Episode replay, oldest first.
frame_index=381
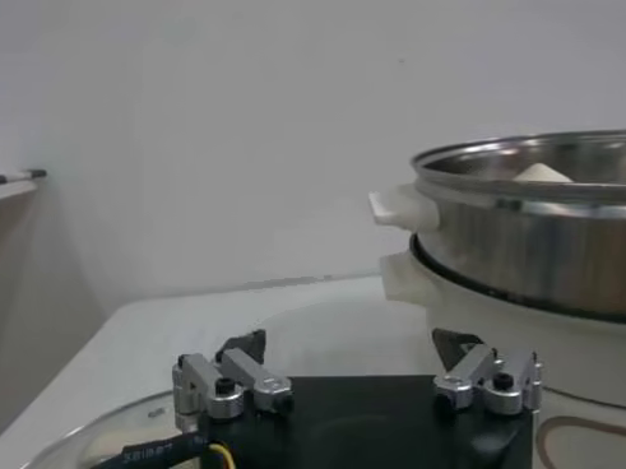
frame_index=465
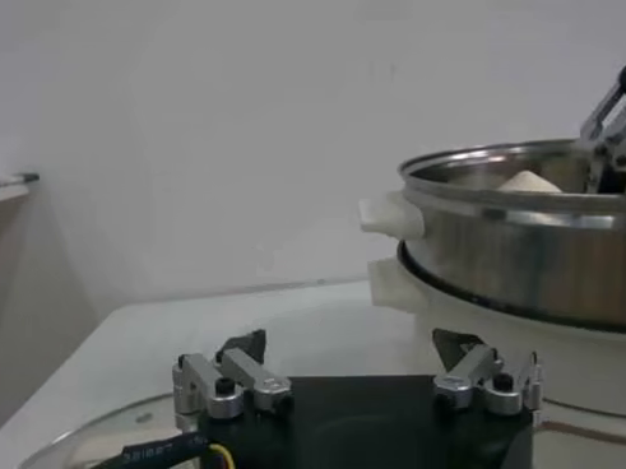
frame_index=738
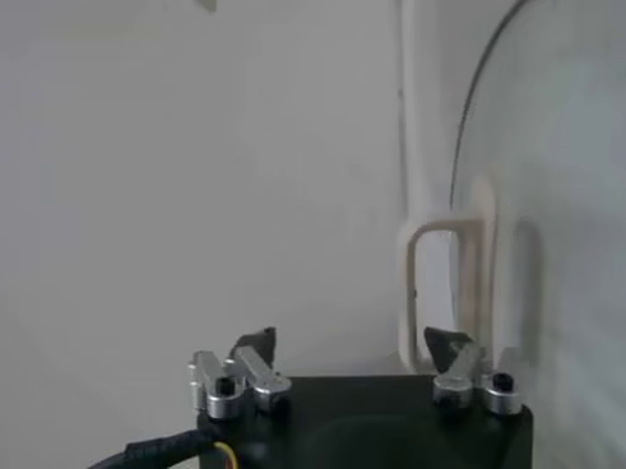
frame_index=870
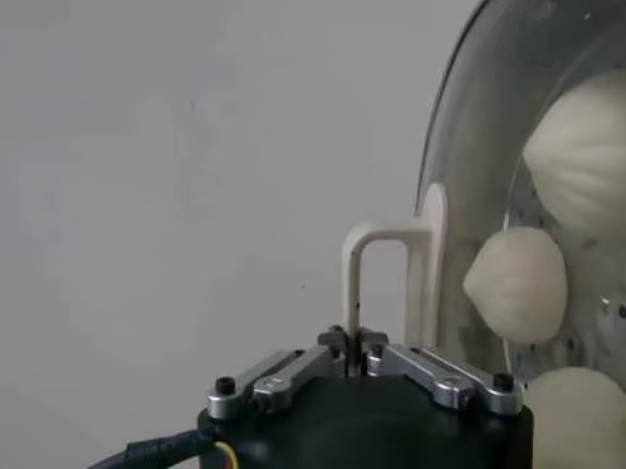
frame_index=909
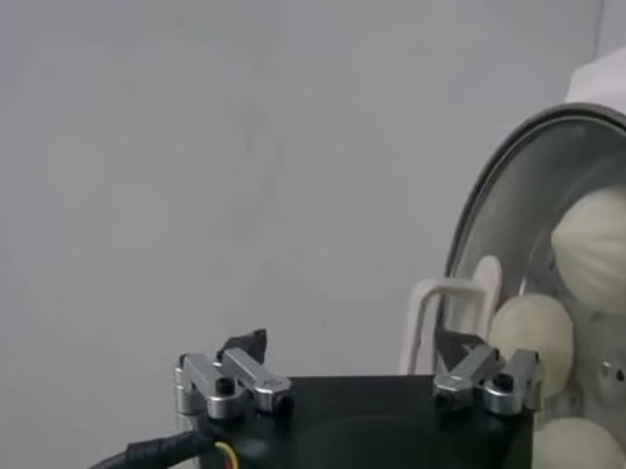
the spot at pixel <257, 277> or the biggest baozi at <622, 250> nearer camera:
the biggest baozi at <622, 250>
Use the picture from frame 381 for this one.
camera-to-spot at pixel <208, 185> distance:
65 centimeters
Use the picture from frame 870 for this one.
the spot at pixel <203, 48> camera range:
50 centimeters
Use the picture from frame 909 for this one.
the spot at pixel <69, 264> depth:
60 centimeters
